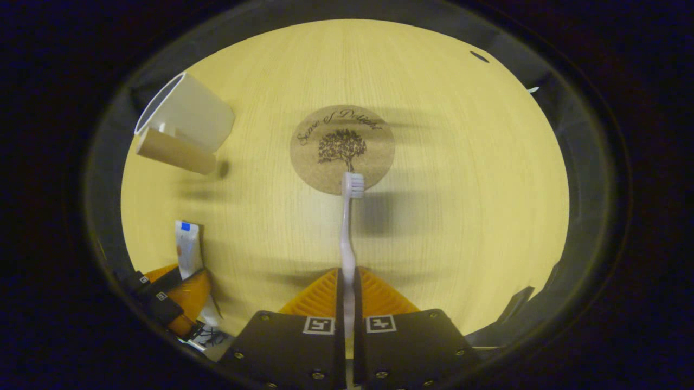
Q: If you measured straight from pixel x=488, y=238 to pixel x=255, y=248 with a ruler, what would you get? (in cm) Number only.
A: 24.8
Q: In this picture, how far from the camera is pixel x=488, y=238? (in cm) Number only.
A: 14.2
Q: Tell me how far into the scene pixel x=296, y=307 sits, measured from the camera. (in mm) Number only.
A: 85
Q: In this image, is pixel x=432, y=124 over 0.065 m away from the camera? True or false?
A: True.
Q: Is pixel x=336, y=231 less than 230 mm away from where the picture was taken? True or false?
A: True.
